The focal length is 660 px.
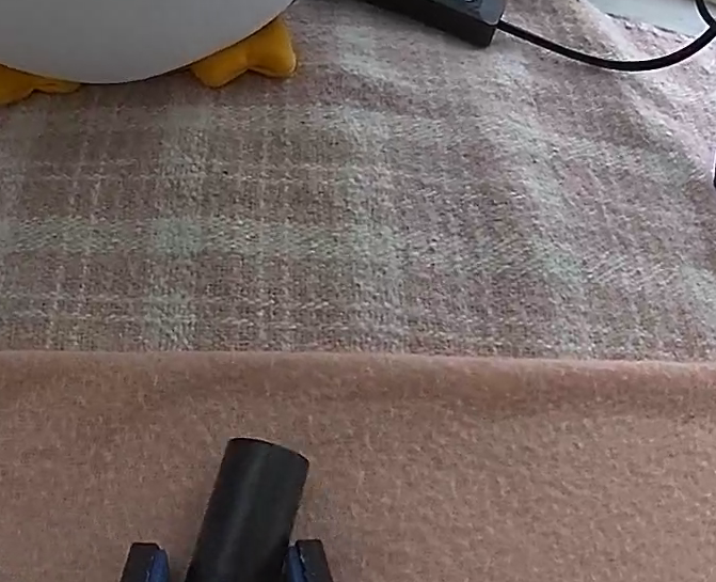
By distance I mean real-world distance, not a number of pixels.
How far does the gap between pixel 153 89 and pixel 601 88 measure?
0.467 feet

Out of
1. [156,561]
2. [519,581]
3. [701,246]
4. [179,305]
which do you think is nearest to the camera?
[156,561]

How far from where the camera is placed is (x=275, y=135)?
0.175 meters

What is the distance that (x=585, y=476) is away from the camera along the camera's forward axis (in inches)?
5.43

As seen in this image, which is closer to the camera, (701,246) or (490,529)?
(490,529)

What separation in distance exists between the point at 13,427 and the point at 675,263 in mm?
177

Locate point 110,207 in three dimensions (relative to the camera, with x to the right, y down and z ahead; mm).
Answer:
(-62, -22, 158)

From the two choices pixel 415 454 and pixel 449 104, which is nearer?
pixel 415 454

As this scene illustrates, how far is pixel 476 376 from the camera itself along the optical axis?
0.471 feet

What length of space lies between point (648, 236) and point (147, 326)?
0.453 feet

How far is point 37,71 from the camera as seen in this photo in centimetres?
16.1

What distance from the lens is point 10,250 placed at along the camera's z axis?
14.8 cm

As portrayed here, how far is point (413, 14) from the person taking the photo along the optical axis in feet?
0.679

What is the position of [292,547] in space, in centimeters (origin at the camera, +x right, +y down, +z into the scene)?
(-1.1, 4.7, 11.3)

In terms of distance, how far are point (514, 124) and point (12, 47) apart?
0.468 ft

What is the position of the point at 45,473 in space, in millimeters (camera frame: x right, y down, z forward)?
(-64, 37, 122)

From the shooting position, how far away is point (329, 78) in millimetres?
187

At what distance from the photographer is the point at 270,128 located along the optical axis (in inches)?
6.93

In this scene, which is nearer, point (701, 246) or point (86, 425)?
point (86, 425)

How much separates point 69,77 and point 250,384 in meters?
0.102

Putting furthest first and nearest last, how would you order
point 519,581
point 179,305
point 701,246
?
point 701,246
point 179,305
point 519,581

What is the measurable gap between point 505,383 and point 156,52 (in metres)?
0.121

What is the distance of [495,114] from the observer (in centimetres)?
18.9
